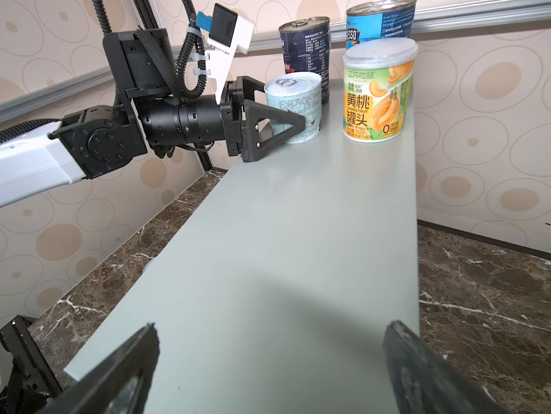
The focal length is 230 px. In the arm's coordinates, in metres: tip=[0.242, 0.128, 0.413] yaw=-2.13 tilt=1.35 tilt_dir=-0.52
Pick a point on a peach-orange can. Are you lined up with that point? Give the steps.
Peach-orange can: at (378, 62)
Going straight down, the gripper lands at: (287, 379)
Gap right in the image ~ 0.117 m
Gap up in the image ~ 0.221 m
Image right, in the arm's axes = (cos(yaw), sin(yaw)) = (cos(-2.13), sin(-2.13)) = (-0.531, -0.848)
Image up, in the arm's axes = (-sin(yaw), cos(yaw)) = (0.848, -0.531)
Move = gap right * image right + gap up * image up = 0.117 * (-0.531, -0.848) + 0.221 * (0.848, -0.531) = (0.125, -0.217) m
Target = tip + move = (0.242, 0.128) + (0.125, -0.217) = (0.367, -0.089) m
Distance to move = sqrt(0.125**2 + (-0.217)**2) = 0.250 m
Lined up (within 0.02 m)? 0.250 >= 0.02, so no
